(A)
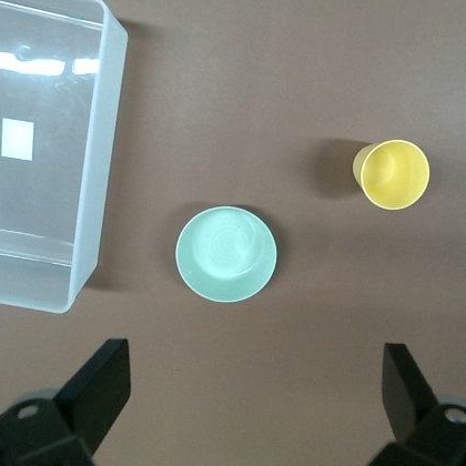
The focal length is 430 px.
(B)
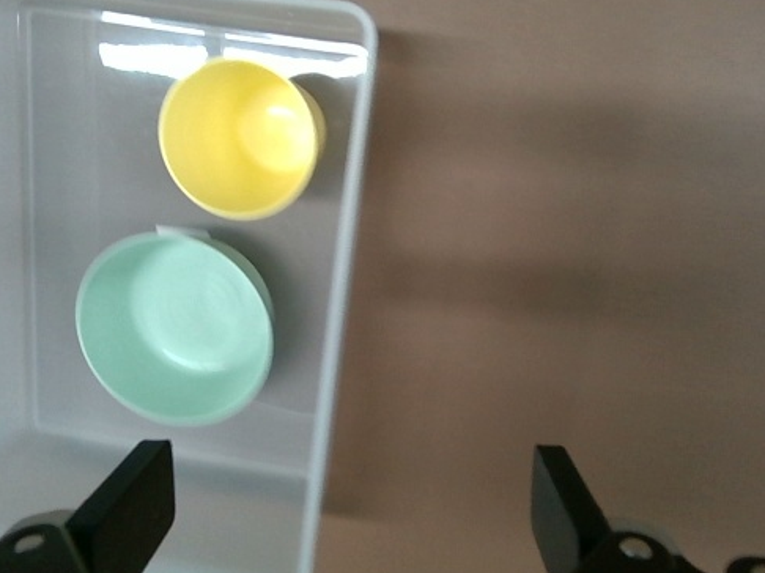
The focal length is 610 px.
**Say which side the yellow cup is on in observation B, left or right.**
left

